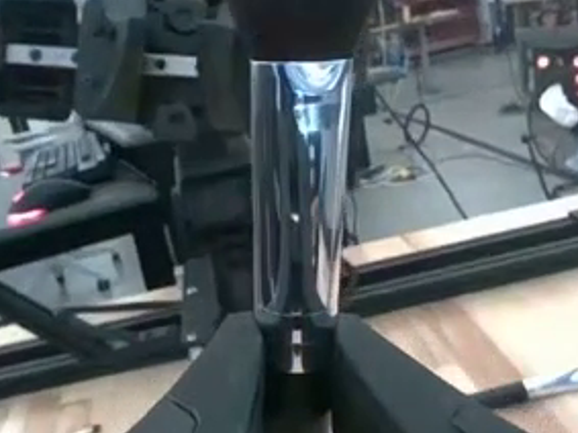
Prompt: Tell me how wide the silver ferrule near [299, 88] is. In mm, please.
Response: 13 mm

